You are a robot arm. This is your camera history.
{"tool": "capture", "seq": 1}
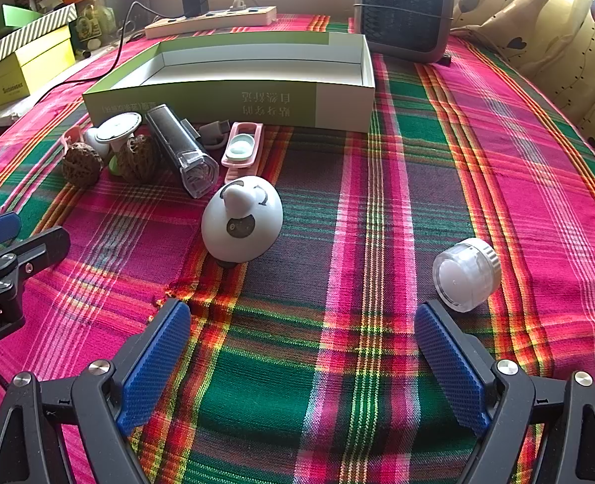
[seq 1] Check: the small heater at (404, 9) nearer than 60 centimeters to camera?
yep
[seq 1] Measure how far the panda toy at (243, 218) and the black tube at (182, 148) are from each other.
~5.6 centimeters
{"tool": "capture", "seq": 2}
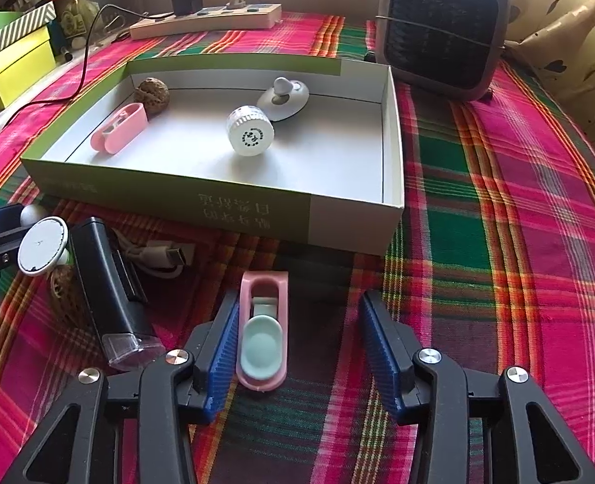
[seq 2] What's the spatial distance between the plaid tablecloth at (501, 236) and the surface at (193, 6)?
~50.3 centimeters
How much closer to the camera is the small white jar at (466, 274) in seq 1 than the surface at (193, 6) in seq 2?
24.9 centimeters
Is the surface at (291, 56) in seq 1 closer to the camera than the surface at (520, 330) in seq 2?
nope
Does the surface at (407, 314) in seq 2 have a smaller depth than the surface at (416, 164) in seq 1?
yep
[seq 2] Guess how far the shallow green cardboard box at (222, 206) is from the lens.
~13.4 centimeters
